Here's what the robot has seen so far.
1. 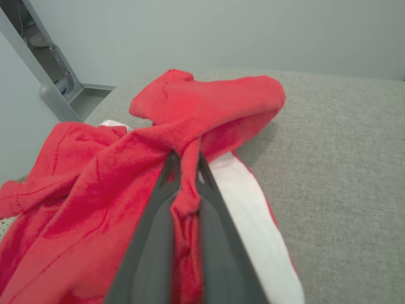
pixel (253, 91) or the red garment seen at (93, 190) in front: red garment seen at (93, 190)
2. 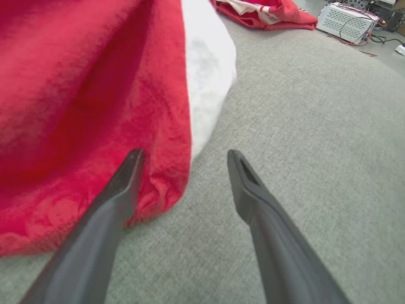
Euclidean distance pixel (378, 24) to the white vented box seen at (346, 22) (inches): 23
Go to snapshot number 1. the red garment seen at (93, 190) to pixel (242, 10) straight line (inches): 19
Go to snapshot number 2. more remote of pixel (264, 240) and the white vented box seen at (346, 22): white vented box seen at (346, 22)
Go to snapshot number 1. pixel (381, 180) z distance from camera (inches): 6
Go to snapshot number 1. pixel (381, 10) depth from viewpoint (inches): 16
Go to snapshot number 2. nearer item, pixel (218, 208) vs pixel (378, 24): pixel (218, 208)
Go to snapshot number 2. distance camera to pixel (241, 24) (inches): 13
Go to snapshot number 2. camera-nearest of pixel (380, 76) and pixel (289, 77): pixel (289, 77)
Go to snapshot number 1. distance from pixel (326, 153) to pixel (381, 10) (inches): 16
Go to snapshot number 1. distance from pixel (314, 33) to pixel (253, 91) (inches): 16
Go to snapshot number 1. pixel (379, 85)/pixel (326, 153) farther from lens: pixel (379, 85)
